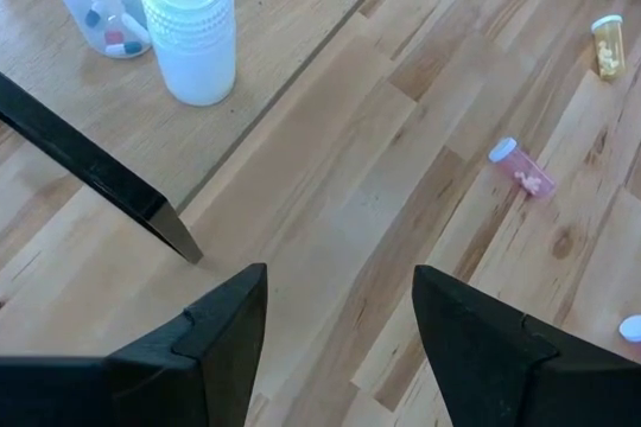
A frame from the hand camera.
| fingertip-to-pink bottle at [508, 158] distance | 12.7 inches |
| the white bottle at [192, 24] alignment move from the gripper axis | left 2.0 inches and up 2.9 inches |
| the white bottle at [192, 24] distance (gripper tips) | 4.0 inches |
